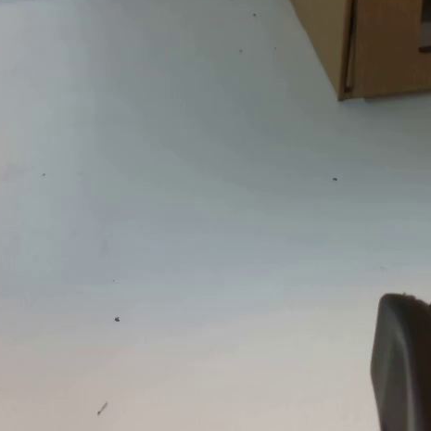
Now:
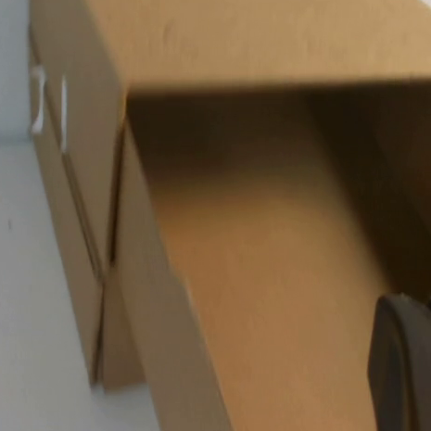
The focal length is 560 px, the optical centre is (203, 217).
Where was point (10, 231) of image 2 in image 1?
[254, 19]
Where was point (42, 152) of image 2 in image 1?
out of view
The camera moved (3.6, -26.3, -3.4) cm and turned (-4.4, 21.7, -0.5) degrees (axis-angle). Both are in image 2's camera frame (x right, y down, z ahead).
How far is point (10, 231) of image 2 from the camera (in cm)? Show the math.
Same point in image 1: (254, 19)
Lens distortion: small
With the camera's turn undone = (254, 19) rotated by (4.4, -21.7, 0.5) degrees = (37, -41)
Shift in y = -41 − 231 = -272 px
Pixels from centre = -41 − 217 = -258 px
Depth = (focal length × move down − pixels from centre × move ahead) ÷ shift = (560 × (-26.3) − (-258) × (-3.4)) ÷ (-272) = (-14728 − 877.2) ÷ (-272) = -15605.2 ÷ (-272) = 57.4 cm
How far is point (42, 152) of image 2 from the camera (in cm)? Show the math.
Same point in image 1: out of view, so can't triangulate
Depth ≈ 61.0 cm
